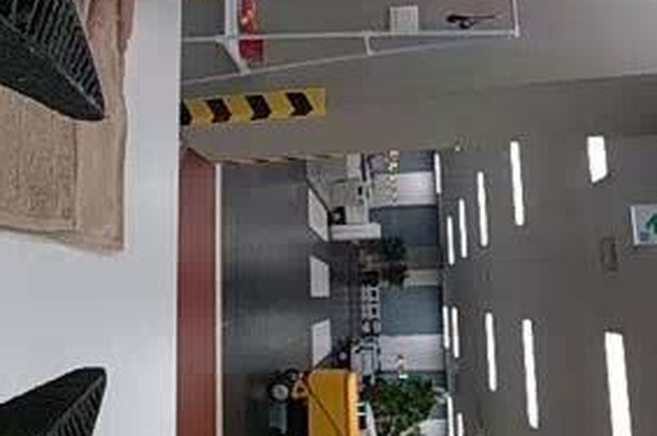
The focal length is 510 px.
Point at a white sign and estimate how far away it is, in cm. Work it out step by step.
Location: (653, 216)
Opposite edges: (655, 205), (655, 244)
Span in the image = 244 - 205 = 39 px
True span ≈ 22.2 cm
Depth = focal length * true span / span in the image = 510 * 22.2 / 39 = 290.3 cm
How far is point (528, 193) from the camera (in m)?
6.00
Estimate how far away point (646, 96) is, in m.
2.21
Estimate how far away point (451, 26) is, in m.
2.17
